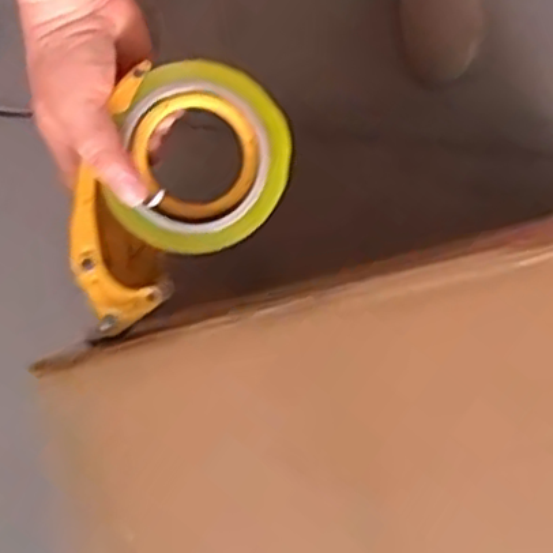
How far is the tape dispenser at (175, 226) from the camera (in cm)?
48.2
